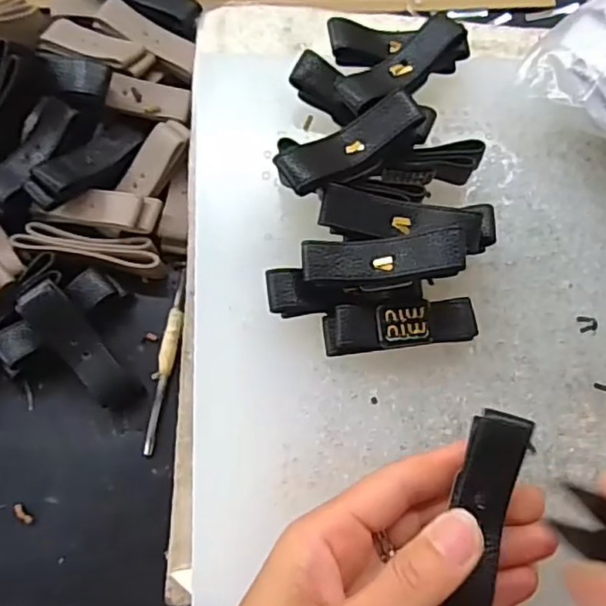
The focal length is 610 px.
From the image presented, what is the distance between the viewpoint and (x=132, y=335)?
313 millimetres

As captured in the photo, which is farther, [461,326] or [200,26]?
[200,26]

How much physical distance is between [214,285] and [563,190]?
0.170m

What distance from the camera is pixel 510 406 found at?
255 millimetres

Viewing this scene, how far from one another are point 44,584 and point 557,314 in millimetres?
257

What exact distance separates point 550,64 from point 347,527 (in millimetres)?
225

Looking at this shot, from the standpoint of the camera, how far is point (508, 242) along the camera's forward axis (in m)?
0.276

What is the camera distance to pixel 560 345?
26.2cm

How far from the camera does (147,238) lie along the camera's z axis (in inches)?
12.21

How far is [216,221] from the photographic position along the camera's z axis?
28.1 centimetres

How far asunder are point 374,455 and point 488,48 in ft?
0.752

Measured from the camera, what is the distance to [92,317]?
0.989 feet

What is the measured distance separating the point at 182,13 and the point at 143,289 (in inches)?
5.70

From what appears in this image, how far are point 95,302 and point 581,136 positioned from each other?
24.9 cm

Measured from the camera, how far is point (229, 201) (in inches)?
11.17

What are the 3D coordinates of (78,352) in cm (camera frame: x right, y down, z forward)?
(-10.0, 2.3, 29.3)

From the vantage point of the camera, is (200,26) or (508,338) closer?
(508,338)

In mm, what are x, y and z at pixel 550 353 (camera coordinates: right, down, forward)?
(111, 23, 261)

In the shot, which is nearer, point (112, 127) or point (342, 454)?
point (342, 454)

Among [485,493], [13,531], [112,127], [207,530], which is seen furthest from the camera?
[112,127]

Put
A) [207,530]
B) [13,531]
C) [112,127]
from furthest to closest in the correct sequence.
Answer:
[112,127]
[13,531]
[207,530]

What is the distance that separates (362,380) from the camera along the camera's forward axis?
0.849 feet

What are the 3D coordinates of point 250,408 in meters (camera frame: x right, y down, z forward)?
(-0.021, 0.044, 0.257)
